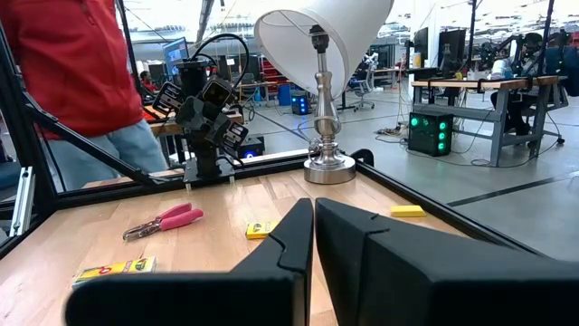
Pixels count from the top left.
The distance between the lens and the point at 20,266 is 0.45 m.
Relative to the camera, the point at 502,58 sits at a depth of 2.92 m.
The depth of the point at 536,173 exceeds that of the point at 488,213 by 0.55 m.
Looking at the point at 378,115 and the point at 449,148, what sits nearer the lens is the point at 449,148.
In this image, the depth of the point at 478,103 is roughly 3.45 m.
